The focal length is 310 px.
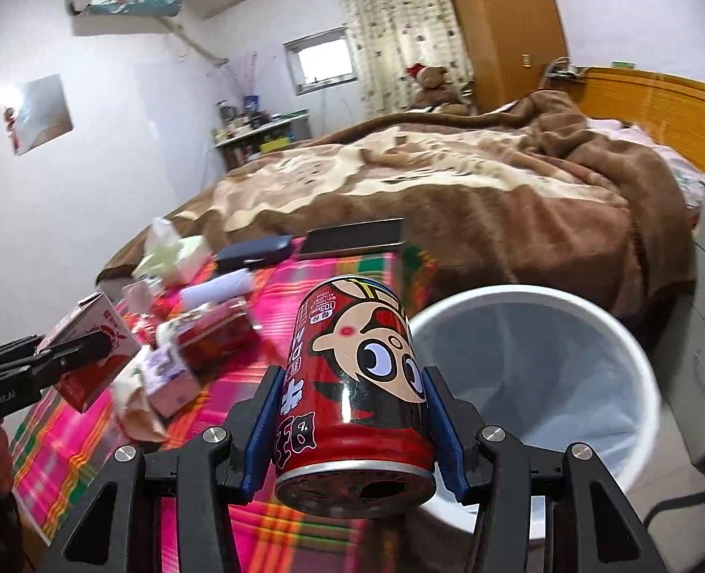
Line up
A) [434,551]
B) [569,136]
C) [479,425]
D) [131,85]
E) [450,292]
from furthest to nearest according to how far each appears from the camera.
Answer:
[131,85], [569,136], [450,292], [434,551], [479,425]

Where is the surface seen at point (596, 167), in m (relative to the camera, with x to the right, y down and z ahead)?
(0.617, -0.307, 0.575)

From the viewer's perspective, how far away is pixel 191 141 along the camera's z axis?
1.966 metres

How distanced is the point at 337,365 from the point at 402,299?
287mm

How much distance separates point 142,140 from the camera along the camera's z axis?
4.935 ft

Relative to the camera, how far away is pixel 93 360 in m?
0.143

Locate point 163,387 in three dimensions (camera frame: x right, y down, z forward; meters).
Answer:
(-0.177, 0.094, 0.246)

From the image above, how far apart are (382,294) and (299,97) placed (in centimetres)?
281.6

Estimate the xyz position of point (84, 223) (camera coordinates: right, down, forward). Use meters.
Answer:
(-1.362, -0.340, 1.149)

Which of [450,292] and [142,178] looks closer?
[450,292]

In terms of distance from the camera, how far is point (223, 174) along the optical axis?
7.679ft

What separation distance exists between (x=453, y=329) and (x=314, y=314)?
0.218 metres

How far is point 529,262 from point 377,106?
2233 millimetres

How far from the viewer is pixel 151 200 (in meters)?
1.623

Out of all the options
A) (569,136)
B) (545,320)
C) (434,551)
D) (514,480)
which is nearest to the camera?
(514,480)

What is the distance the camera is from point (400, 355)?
102 mm

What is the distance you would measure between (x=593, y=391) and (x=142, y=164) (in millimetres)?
2199

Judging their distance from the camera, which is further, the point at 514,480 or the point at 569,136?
the point at 569,136

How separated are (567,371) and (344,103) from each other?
2.672 metres

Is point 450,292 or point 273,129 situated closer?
point 450,292

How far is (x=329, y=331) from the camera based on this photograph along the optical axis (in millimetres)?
106

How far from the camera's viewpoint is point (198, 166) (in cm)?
205.7

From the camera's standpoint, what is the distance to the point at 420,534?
0.617 ft
